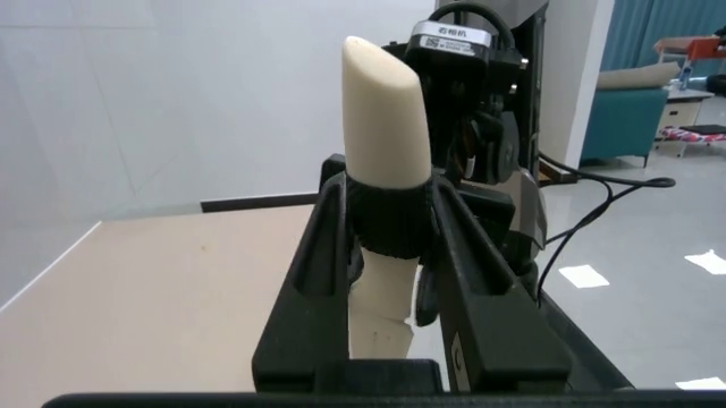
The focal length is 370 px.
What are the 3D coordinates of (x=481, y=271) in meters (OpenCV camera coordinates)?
(0.029, 0.014, 0.087)

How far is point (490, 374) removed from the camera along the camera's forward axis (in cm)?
6.2

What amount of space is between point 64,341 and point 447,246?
0.641 m

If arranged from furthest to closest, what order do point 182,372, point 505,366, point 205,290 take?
point 205,290 > point 182,372 > point 505,366

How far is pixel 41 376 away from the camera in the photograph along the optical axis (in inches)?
18.30

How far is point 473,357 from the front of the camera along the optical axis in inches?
2.67

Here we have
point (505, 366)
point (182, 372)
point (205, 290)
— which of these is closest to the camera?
point (505, 366)

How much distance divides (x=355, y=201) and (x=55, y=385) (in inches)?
21.67

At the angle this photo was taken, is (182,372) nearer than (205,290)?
Yes

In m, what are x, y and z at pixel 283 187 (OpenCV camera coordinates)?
(-0.420, -0.128, 2.037)

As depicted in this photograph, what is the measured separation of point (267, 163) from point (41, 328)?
1.464m

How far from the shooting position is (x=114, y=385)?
1.454ft

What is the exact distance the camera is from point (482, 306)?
7.4cm

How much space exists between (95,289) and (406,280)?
0.702 m

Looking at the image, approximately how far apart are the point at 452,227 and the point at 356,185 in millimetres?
28

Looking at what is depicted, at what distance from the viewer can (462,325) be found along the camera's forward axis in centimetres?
7.5

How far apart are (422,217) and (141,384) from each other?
0.484m

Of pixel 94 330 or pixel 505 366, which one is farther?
pixel 94 330

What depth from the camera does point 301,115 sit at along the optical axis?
1884 millimetres

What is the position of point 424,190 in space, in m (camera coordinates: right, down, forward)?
(0.018, -0.006, 0.103)

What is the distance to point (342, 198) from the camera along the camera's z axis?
107mm

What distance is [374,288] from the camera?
12.3 centimetres
